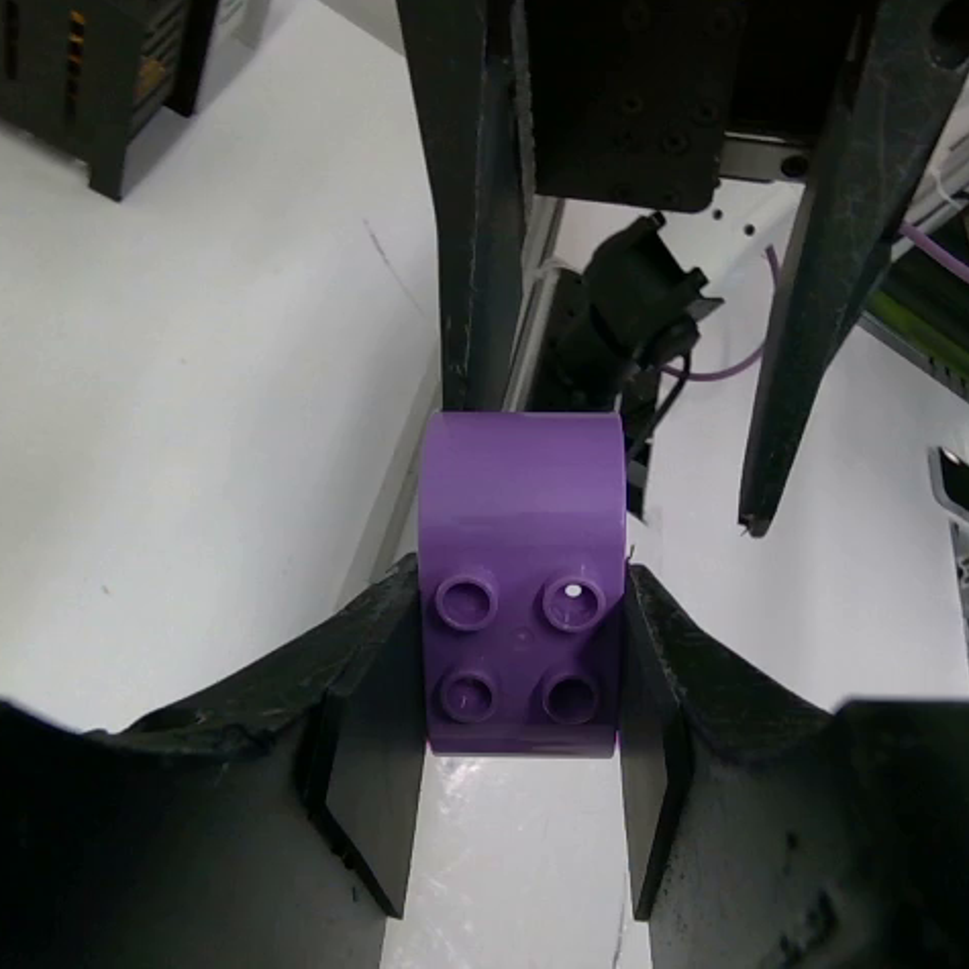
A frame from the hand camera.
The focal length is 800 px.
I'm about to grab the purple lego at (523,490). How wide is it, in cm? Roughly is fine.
3 centimeters
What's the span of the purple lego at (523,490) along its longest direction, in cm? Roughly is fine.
6 centimeters
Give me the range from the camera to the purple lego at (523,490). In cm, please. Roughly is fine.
13 centimeters
